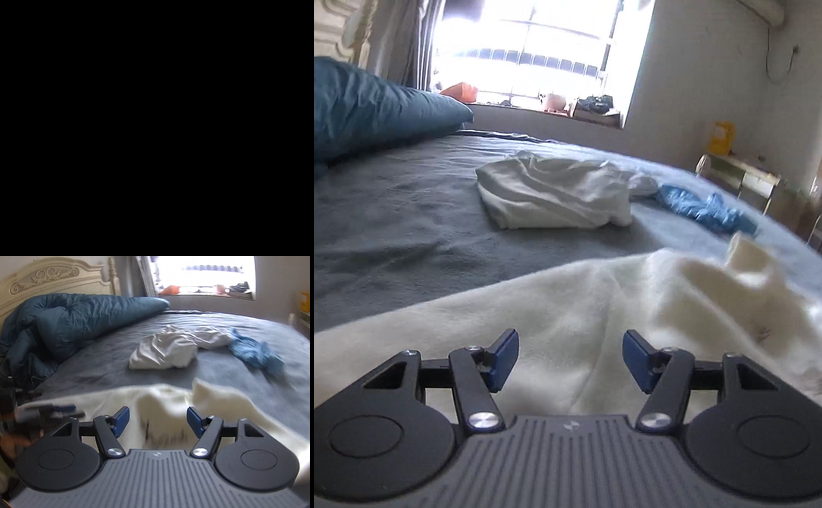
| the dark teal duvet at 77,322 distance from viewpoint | 67.5 centimeters |
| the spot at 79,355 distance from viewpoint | 68.9 centimeters |
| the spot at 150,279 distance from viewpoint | 172.1 centimeters |
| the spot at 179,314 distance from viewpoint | 113.3 centimeters |
